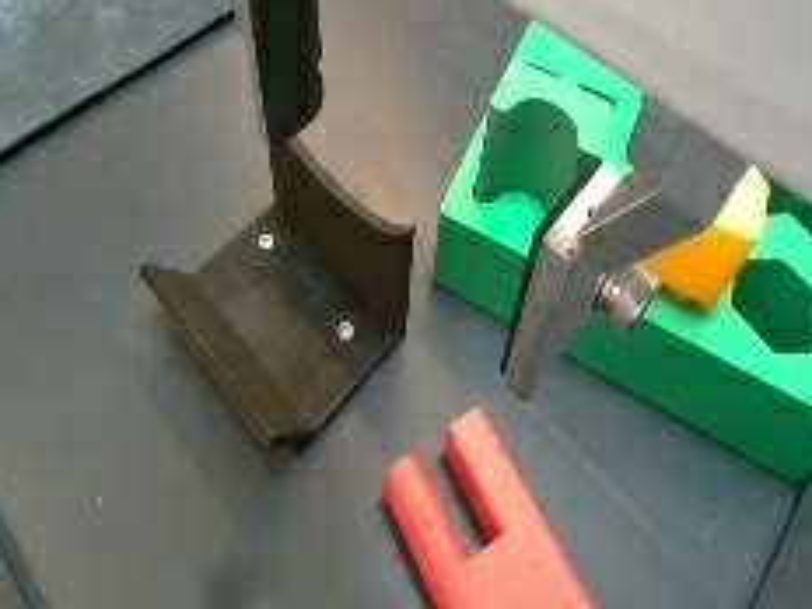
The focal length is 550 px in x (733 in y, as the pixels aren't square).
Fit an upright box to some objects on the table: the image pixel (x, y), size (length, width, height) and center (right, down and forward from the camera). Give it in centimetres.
1. black metal bracket: [309, 299]; [11.7, 10.5, 6.1]; [-7.6, -0.2, 31.5] cm

